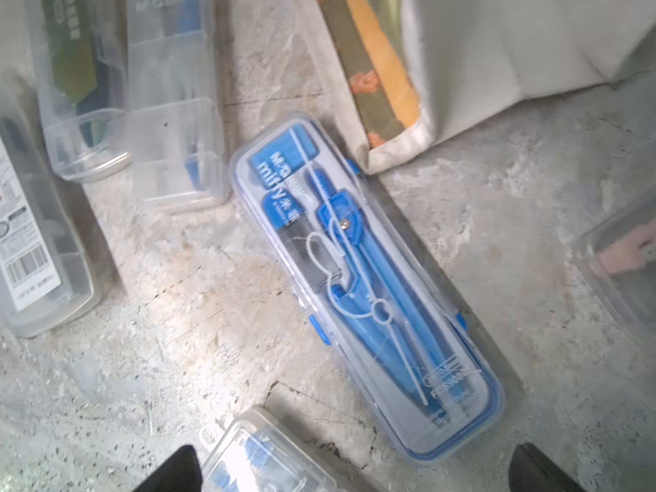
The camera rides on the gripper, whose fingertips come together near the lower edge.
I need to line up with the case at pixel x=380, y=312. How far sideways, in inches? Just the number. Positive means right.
0.6
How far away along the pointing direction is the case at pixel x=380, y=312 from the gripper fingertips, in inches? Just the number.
2.7
